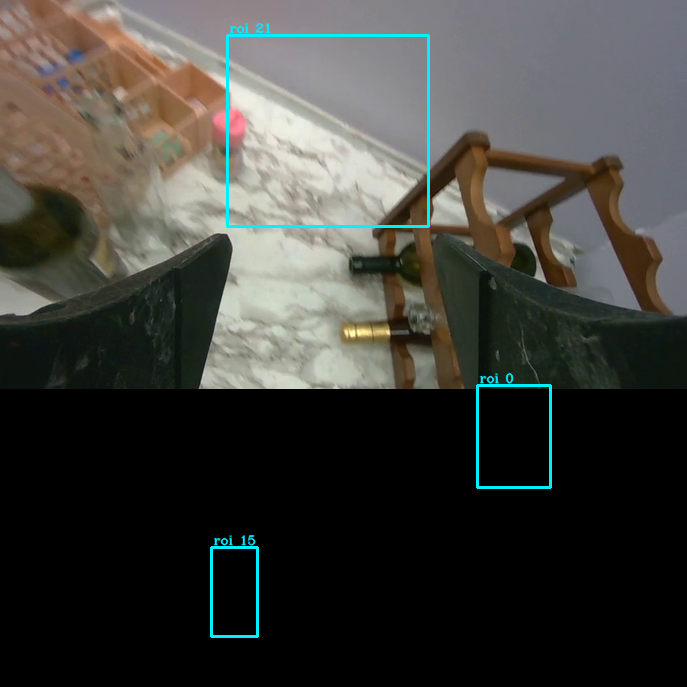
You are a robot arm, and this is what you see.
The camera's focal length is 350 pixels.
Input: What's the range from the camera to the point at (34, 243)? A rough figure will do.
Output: 0.26 meters
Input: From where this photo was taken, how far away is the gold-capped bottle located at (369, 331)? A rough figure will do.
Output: 0.46 meters
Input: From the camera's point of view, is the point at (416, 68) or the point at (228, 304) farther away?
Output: the point at (416, 68)
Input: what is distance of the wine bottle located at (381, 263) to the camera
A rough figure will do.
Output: 0.51 meters
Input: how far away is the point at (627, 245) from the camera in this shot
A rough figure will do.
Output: 0.41 meters
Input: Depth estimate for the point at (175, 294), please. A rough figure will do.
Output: 0.10 meters
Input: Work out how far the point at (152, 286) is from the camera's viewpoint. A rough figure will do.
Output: 0.09 meters
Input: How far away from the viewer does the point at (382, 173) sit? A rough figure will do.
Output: 0.66 meters
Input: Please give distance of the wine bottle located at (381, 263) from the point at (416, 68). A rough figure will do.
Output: 0.30 meters
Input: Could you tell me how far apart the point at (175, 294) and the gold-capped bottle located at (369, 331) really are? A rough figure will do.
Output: 0.40 meters
